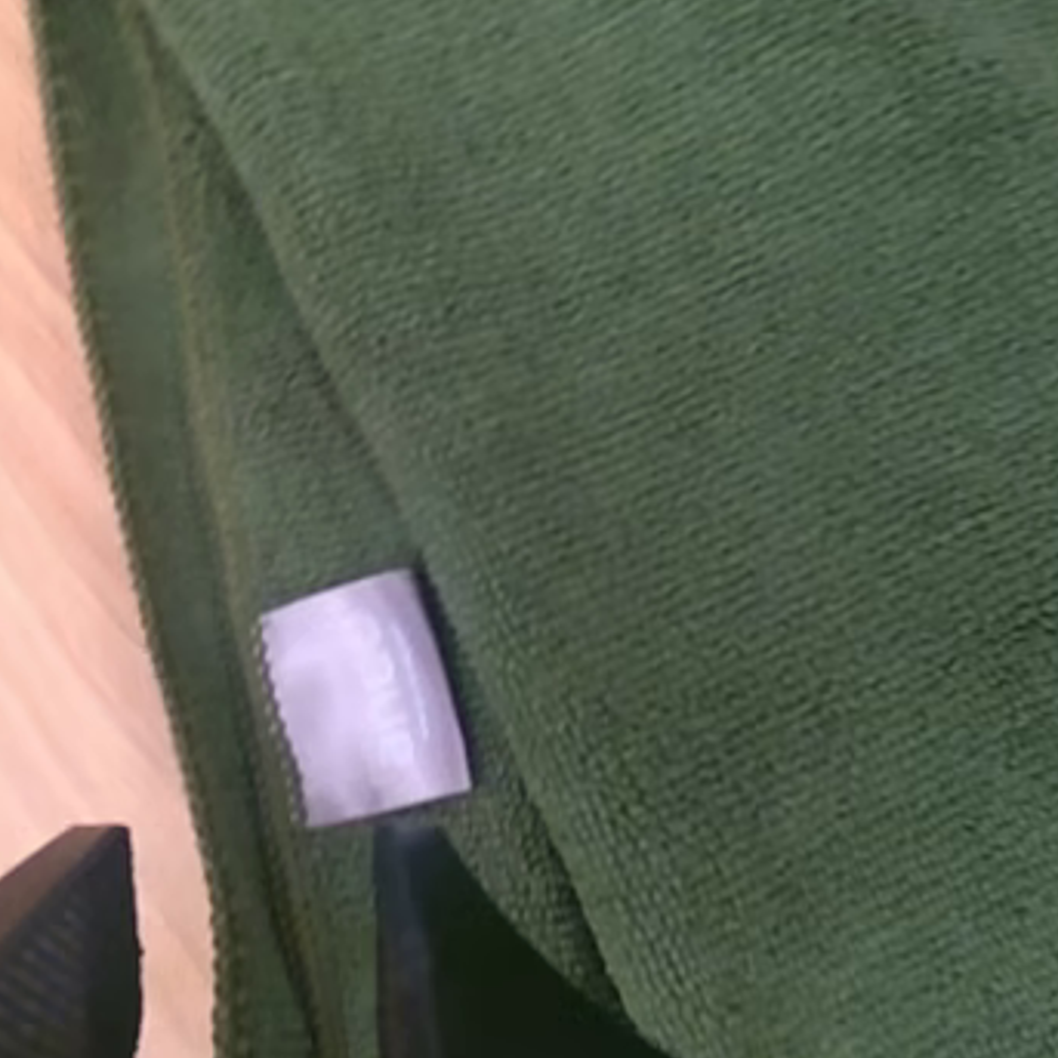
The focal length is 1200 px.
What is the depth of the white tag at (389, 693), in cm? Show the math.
Physical size: about 2.4 cm
Endpoints: (281, 724), (450, 676)
Apparent size = sqrt((450 - 281)^2 + (724 - 676)^2) = 176 px
Depth = focal length * physical size / apparent size = 1200 * 2.4 / 176 = 16.4 cm
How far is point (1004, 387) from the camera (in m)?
0.162
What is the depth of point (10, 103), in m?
0.199
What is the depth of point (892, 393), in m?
0.162
